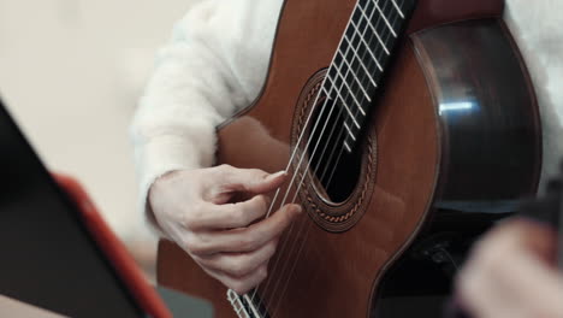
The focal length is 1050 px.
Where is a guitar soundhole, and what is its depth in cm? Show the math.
Pixel: (332, 154)
Edges: (325, 100), (338, 202)
Apparent size = sqrt((338 - 325)^2 + (202 - 100)^2) = 103 px
True size: about 8.2 cm
Depth = focal length * true size / apparent size = 1050 * 8.2 / 103 = 83.6 cm
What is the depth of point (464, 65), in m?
0.73
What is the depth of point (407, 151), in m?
0.74
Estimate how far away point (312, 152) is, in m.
0.84
